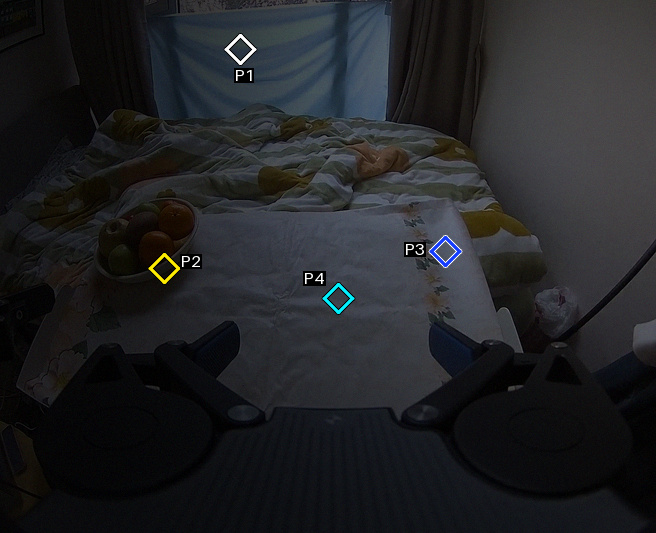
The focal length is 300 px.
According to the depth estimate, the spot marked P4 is 0.390 metres from the camera.
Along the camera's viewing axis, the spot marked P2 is 0.389 metres out.
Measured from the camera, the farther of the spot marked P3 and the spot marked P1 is the spot marked P1.
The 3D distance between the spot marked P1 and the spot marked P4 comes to 1.481 metres.
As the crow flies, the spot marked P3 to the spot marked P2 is 0.420 metres.
